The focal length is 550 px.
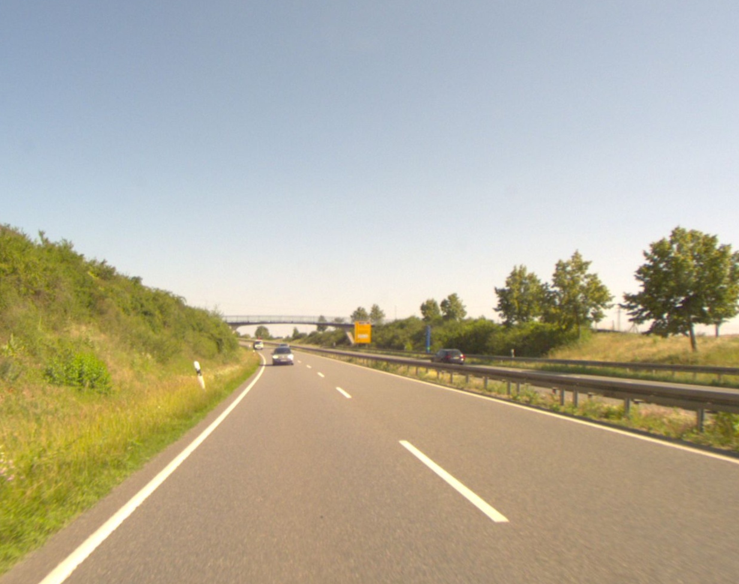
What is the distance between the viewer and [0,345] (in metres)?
13.6

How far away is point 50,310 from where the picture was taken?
64.5 ft

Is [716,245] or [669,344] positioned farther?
[669,344]

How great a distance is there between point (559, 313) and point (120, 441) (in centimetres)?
4326

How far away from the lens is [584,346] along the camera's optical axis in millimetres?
46006

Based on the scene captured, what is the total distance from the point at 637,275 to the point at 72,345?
30.1m

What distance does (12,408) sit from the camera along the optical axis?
10.9 m

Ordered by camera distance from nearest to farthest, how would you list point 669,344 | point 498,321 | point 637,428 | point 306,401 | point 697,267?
1. point 637,428
2. point 306,401
3. point 697,267
4. point 669,344
5. point 498,321

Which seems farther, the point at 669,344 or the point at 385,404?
the point at 669,344

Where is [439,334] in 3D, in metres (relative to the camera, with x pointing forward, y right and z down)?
(81.31, 9.47, 6.51)

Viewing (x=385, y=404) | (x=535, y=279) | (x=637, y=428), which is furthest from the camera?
(x=535, y=279)

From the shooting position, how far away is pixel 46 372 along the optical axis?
1465 cm

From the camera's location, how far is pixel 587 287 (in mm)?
46851

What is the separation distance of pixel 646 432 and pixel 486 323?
187 feet

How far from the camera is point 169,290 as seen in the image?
56093 mm

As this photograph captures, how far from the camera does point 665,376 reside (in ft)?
90.3

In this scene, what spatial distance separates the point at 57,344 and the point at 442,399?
13.1 metres

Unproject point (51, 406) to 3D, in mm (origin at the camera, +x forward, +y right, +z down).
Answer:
(12743, -8181, 2897)

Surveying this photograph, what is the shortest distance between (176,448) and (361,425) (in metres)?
4.04

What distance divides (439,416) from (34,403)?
31.7 ft

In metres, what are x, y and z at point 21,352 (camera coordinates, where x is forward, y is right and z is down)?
(14.71, -10.33, 1.75)

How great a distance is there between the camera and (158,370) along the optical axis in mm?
25901
